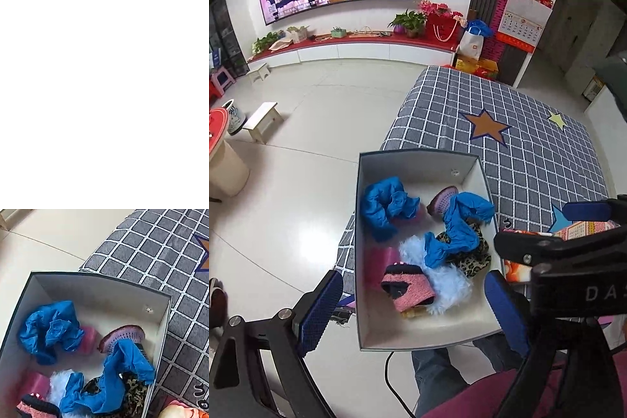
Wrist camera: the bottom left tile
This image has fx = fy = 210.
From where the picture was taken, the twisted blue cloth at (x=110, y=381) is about 237 millimeters away.
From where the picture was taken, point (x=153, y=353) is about 320 millimeters away.
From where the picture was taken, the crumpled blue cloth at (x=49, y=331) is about 281 millimeters away.
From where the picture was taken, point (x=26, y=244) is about 1249 millimeters away.
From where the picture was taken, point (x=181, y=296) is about 362 millimeters away.
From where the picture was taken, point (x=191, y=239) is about 410 millimeters away.
